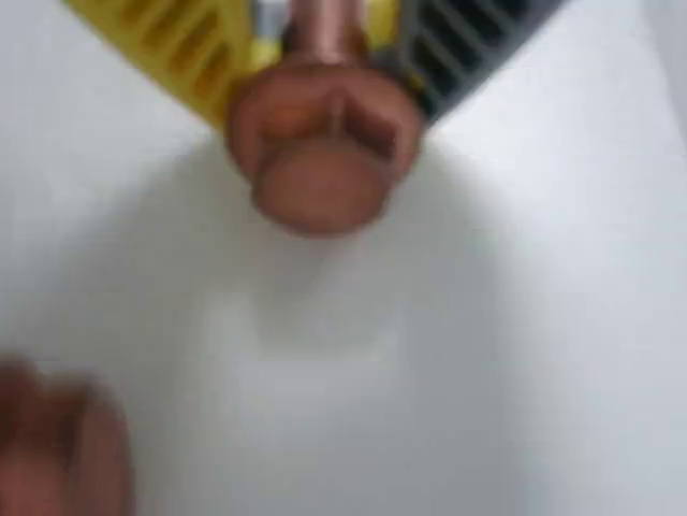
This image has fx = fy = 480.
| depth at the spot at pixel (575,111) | 118 mm |
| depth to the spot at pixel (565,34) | 111 mm |
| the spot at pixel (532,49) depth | 113 mm |
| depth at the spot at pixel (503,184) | 126 mm |
